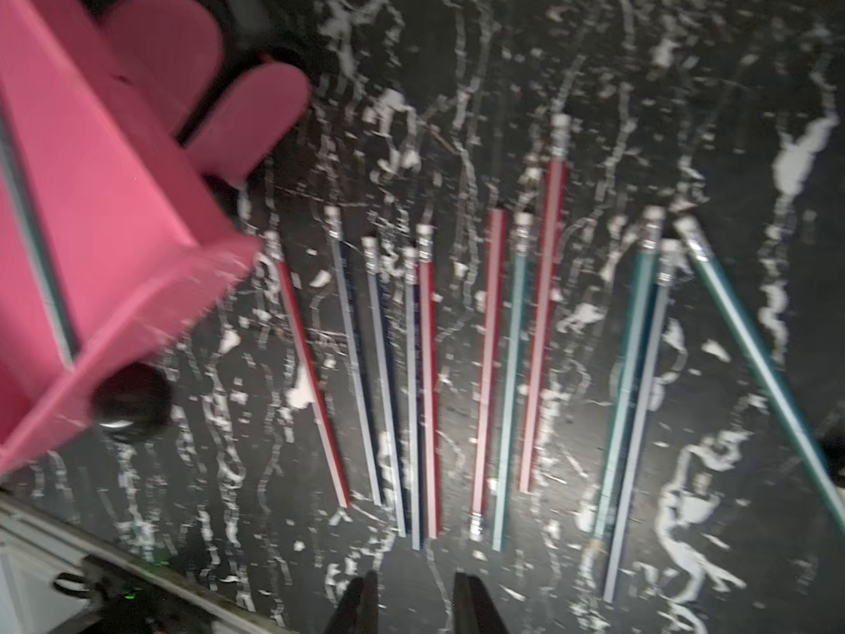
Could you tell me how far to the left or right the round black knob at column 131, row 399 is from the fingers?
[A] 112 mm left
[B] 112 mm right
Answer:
[A] 112 mm left
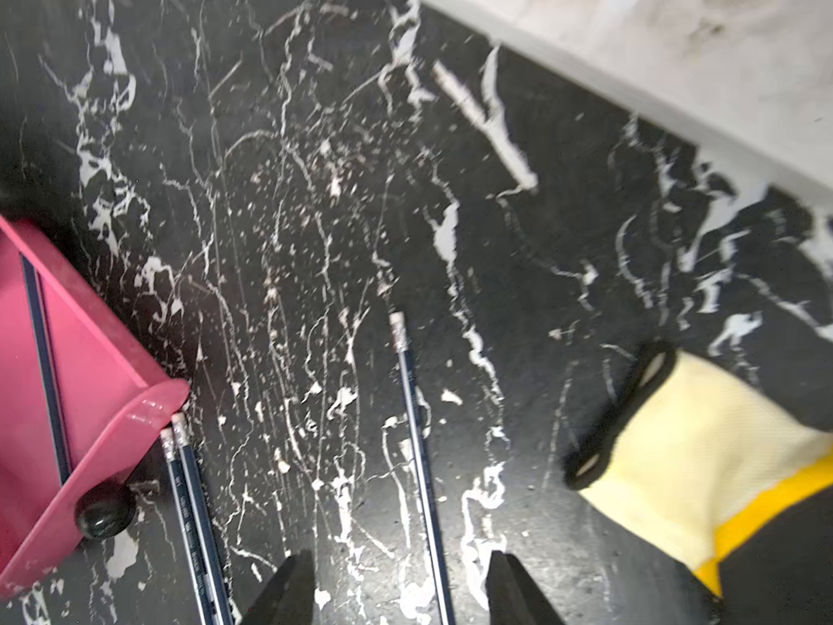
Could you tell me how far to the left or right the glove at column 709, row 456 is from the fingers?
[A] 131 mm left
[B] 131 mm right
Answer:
[B] 131 mm right
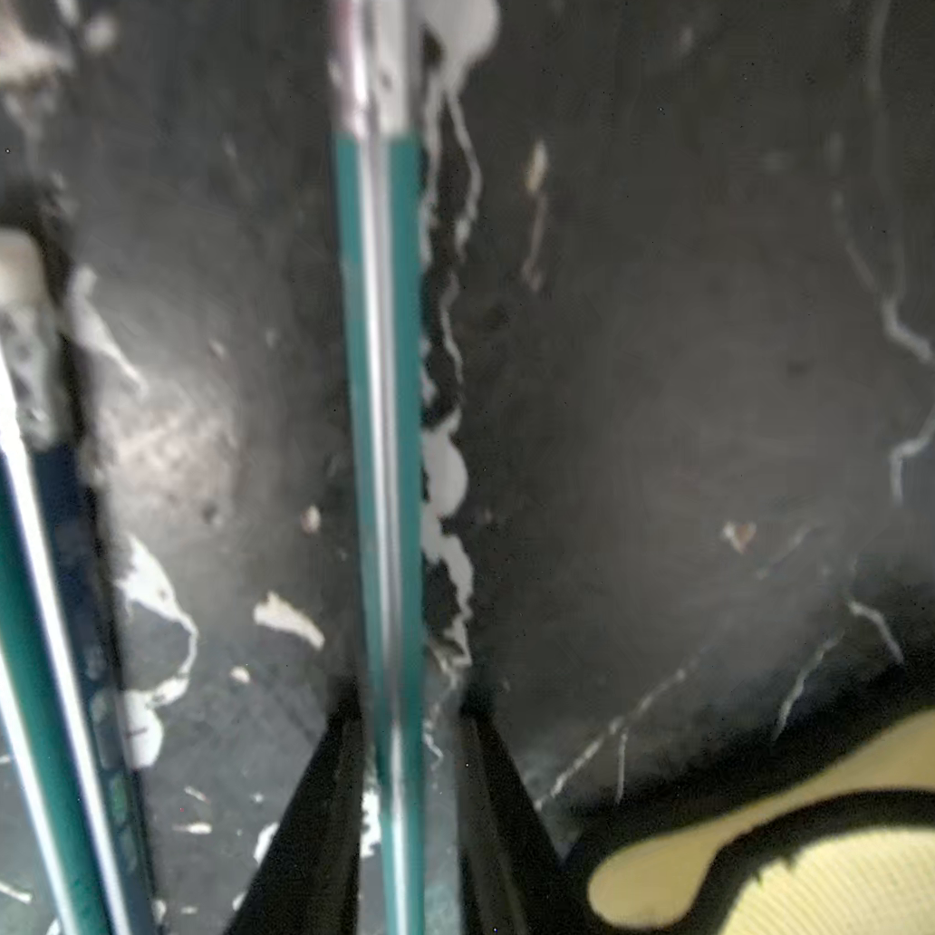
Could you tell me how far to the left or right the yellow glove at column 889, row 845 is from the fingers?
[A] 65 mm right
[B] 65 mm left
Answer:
[A] 65 mm right
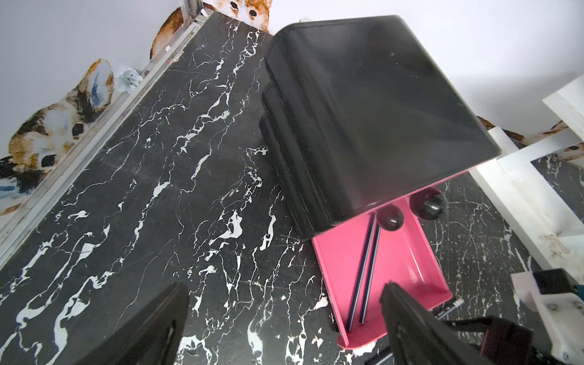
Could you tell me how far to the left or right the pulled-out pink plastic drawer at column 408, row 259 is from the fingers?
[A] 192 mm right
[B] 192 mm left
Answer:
[A] 192 mm right
